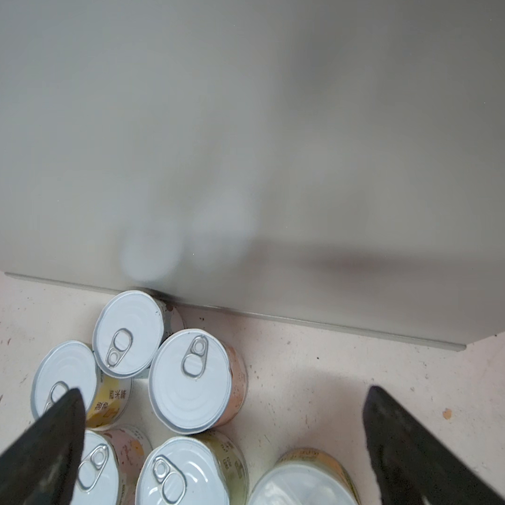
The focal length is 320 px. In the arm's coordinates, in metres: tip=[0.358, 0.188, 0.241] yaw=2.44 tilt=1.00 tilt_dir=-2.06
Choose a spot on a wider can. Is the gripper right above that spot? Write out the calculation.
Wider can: at (307, 478)
Spot straight below the gripper: (294, 407)
Error right in the image ≈ 0.013 m
Error up in the image ≈ -0.036 m
Image right, in the arm's axes = (cos(yaw), sin(yaw)) = (cos(2.44), sin(2.44)) = (-0.764, 0.645)
Image up, in the arm's axes = (-sin(yaw), cos(yaw)) = (-0.645, -0.764)
Move = error right × image right + error up × image up = 0.013 × (-0.764, 0.645) + (-0.036) × (-0.645, -0.764) = (0.013, 0.036) m
Goal = tip + move = (0.358, 0.188) + (0.013, 0.036) = (0.371, 0.224) m
Distance to move = √(0.013² + 0.036²) = 0.038 m
Lined up (within 0.02 m)? 0.038 ≥ 0.02, so no
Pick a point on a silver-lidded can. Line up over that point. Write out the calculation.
Silver-lidded can: at (66, 369)
Spot straight below the gripper: (294, 407)
Error right in the image ≈ -0.205 m
Error up in the image ≈ 0.031 m
Image right, in the arm's axes = (cos(yaw), sin(yaw)) = (cos(2.44), sin(2.44)) = (-0.764, 0.645)
Image up, in the arm's axes = (-sin(yaw), cos(yaw)) = (-0.645, -0.764)
Move = error right × image right + error up × image up = -0.205 × (-0.764, 0.645) + 0.031 × (-0.645, -0.764) = (0.137, -0.156) m
Goal = tip + move = (0.358, 0.188) + (0.137, -0.156) = (0.495, 0.032) m
Distance to move = √(0.137² + (-0.156)²) = 0.208 m
Lined up before the move (within 0.02 m)? 0.208 ≥ 0.02, so no
